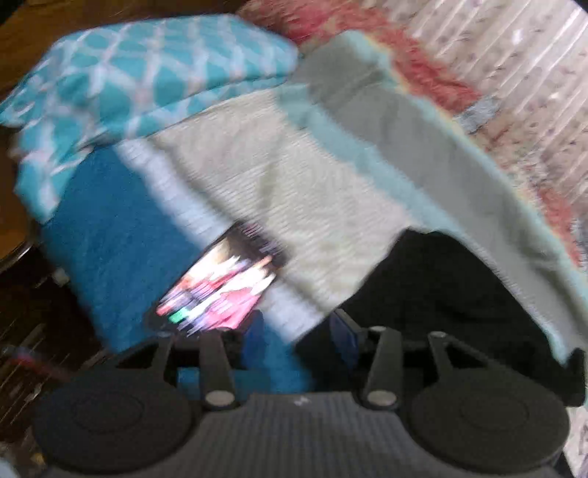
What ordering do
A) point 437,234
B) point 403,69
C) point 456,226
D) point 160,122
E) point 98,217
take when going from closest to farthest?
point 98,217 < point 160,122 < point 437,234 < point 456,226 < point 403,69

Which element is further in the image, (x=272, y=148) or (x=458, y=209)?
(x=458, y=209)

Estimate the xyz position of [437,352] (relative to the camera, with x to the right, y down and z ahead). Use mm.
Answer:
(45, 32, 78)

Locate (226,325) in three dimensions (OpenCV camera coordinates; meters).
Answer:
(-0.065, 0.063, 0.233)

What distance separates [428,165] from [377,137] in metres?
0.135

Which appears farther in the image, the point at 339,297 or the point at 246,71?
the point at 246,71

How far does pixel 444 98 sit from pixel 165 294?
976mm

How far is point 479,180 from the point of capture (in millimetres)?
553

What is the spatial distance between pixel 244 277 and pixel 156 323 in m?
0.097

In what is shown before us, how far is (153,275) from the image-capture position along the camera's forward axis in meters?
0.237

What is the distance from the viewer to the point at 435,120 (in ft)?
1.915

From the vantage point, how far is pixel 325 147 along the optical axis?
0.482 m

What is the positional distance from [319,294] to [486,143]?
0.850 meters

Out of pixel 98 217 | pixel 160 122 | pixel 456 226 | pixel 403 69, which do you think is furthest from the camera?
pixel 403 69

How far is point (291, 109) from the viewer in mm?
517

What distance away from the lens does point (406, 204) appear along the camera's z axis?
463mm

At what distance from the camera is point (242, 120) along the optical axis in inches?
17.20

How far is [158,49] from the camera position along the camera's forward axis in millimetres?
304

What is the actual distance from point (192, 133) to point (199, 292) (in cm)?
26.9

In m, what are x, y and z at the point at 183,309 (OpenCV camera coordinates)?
(-0.103, 0.049, 0.226)

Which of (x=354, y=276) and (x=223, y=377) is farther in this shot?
(x=354, y=276)

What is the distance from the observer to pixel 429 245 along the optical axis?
0.386 meters

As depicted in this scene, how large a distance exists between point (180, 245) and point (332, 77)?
55.3 centimetres
